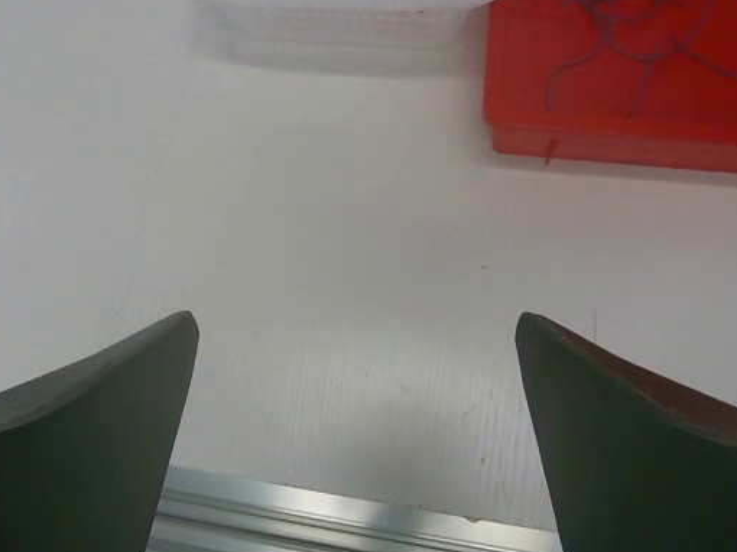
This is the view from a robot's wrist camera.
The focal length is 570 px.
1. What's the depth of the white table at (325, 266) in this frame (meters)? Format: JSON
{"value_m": 0.451}
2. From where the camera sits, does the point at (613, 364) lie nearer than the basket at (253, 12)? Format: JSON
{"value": true}
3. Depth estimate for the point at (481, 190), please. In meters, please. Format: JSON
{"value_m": 0.460}
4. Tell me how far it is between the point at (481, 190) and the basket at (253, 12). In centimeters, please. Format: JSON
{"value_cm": 23.1}
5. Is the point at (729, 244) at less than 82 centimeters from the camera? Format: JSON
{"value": true}
